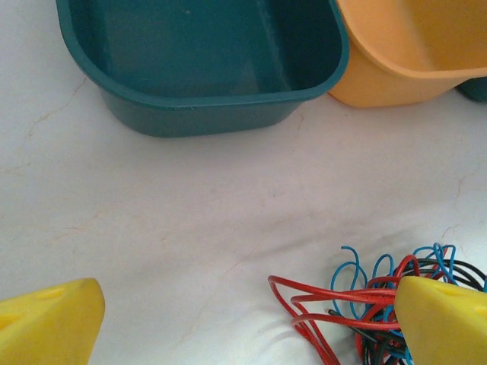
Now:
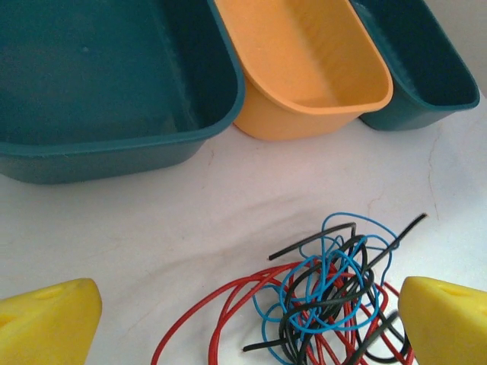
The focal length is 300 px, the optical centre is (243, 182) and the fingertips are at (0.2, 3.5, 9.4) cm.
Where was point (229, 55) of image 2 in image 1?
[334, 14]
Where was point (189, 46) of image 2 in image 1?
[287, 7]
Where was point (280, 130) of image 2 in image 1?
[374, 95]
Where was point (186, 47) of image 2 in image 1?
[283, 8]
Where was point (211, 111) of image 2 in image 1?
[309, 74]
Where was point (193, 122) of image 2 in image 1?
[285, 84]
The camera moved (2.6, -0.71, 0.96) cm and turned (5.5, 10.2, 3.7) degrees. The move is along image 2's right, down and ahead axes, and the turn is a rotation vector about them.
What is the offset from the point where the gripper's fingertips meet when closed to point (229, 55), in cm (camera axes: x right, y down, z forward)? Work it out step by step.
In image 1: (334, 14)
Lens distortion: small
With the camera's turn undone = (334, 14) rotated by (-5.5, -10.2, -3.7) degrees = (266, 51)
Parallax in x = 266 − 229 = 37 px
Pixels from centre = 266 − 243 = 23 px
Depth = (focal length × move right − pixels from centre × move ahead) / parallax = (300 × 2.6 − 23 × 0.96) / 37 = (780 − 22.08) / 37 = 757.92 / 37 = 20.5 cm
Right of the camera = (x − centre x) × depth / focal length = (229 − 243) × 20.5 / 300 = -1.0 cm
Down from the camera = (y − centre y) × depth / focal length = (55 − 182) × 20.5 / 300 = -8.7 cm
From the fingertips = (right, down, depth) − fingertips = (-1.0, -8.7, 20.5) − (0.2, 3.5, 9.4) = (-1.2, -12.2, 11.1) cm
Between the fingers? no
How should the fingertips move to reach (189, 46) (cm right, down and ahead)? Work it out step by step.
In image 1: (287, 7)
Lens distortion: small
With the camera's turn undone = (287, 7) rotated by (-5.5, -10.2, -3.7) degrees = (223, 44)
Parallax in x = 223 − 189 = 34 px
Pixels from centre = 223 − 243 = -20 px
Depth = (focal length × move right − pixels from centre × move ahead) / parallax = (300 × 2.6 − (-20) × 0.96) / 34 = (780 − (-19.2)) / 34 = 799.2 / 34 = 23.5 cm
Right of the camera = (x − centre x) × depth / focal length = (189 − 243) × 23.5 / 300 = -4.2 cm
Down from the camera = (y − centre y) × depth / focal length = (46 − 182) × 23.5 / 300 = -10.7 cm
From the fingertips = (right, down, depth) − fingertips = (-4.2, -10.7, 23.5) − (0.2, 3.5, 9.4) = (-4.4, -14.2, 14.1) cm
Between the fingers? no
